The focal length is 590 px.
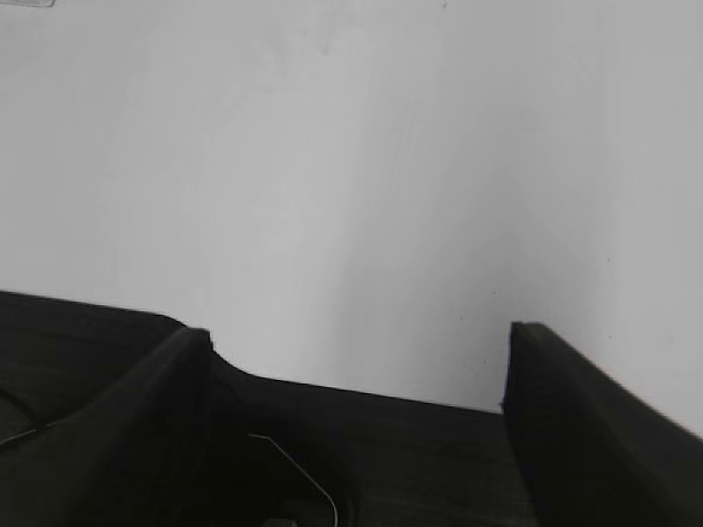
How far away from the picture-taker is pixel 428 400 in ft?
0.978

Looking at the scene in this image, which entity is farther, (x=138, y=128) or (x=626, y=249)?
(x=138, y=128)

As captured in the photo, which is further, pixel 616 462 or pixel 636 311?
pixel 636 311

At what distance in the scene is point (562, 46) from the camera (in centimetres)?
32.8

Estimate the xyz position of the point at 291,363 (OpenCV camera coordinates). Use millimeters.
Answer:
(-31, 51, 306)

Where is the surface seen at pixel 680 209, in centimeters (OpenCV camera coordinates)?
(17.2, -2.8, 30.6)

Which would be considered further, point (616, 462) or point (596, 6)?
point (596, 6)

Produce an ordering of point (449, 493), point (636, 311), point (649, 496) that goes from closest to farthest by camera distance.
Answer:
1. point (649, 496)
2. point (636, 311)
3. point (449, 493)

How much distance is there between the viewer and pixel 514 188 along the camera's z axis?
0.314 m

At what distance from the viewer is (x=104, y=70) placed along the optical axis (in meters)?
0.345

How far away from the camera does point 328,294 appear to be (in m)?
0.311

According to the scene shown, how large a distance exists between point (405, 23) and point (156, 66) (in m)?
0.146

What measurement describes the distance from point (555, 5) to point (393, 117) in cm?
11.4

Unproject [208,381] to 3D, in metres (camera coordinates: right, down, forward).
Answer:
(-0.028, 0.023, 0.118)

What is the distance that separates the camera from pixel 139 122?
1.108 feet

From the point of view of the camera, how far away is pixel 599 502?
81 mm

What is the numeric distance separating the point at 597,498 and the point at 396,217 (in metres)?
0.241

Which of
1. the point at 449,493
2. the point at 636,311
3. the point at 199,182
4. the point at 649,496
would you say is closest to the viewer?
the point at 649,496

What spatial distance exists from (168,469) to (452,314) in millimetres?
222

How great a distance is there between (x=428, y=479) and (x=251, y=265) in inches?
29.48

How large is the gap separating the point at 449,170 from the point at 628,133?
0.098 meters

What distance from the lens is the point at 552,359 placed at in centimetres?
10.0

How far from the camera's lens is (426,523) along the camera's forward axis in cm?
95.1
